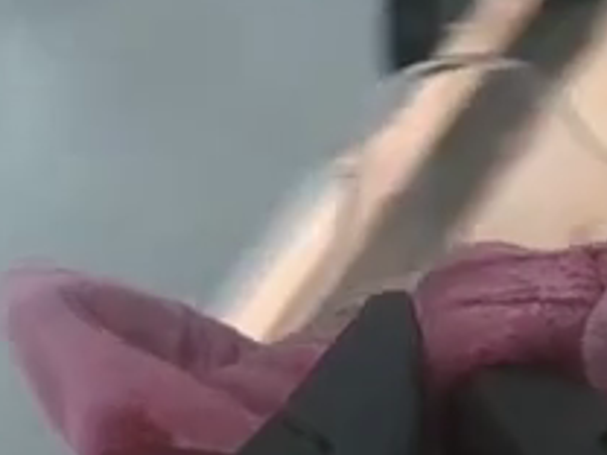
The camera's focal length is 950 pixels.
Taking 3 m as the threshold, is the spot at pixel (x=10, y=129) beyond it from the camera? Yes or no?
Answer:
no
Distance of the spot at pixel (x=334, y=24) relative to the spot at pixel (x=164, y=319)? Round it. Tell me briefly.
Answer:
roughly 1.4 m
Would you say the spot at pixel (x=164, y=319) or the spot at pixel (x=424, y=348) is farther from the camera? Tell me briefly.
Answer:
The spot at pixel (x=164, y=319) is further.
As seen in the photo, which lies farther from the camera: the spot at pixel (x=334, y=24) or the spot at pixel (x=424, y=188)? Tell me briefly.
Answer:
The spot at pixel (x=334, y=24) is further.
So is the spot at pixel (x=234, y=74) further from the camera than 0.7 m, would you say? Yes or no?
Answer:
yes
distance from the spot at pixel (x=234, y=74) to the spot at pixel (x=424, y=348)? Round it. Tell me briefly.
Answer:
They're about 1.4 m apart.
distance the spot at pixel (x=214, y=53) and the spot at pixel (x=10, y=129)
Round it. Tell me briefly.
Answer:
roughly 0.3 m
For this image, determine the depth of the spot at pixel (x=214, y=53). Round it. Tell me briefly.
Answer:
The camera is 1.5 m from the spot at pixel (x=214, y=53).
